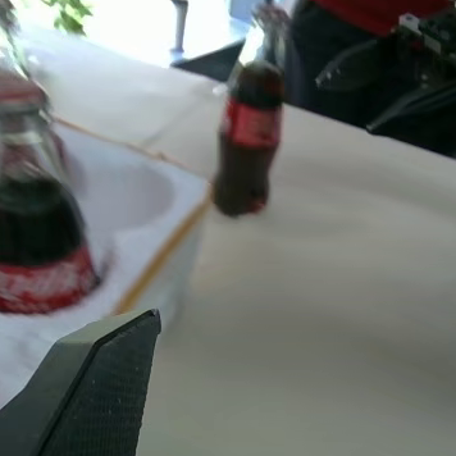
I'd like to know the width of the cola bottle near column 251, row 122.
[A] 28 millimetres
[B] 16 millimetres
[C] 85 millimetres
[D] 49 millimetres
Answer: D
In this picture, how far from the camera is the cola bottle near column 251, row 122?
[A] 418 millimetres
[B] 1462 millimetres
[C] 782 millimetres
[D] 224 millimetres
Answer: A
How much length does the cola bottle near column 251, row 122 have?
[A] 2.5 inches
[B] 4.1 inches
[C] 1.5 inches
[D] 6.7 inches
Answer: D
